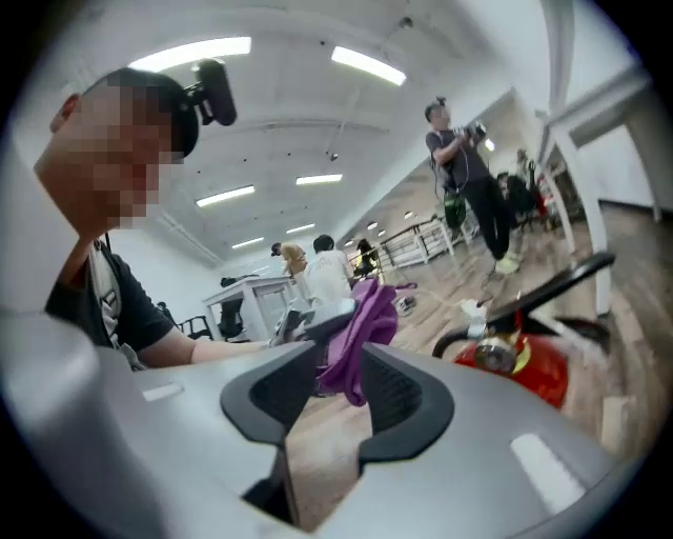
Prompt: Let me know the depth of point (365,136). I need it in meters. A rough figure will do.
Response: 3.2 meters

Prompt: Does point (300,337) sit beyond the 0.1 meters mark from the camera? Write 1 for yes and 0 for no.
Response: 1

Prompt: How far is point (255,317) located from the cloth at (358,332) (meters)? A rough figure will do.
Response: 1.3 meters

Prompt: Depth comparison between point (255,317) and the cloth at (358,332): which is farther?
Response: Point (255,317)

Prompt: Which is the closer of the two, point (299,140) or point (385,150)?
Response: Point (299,140)

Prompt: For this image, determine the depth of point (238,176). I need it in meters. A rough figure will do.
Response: 3.2 meters

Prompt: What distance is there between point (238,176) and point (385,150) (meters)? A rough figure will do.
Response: 3.8 meters

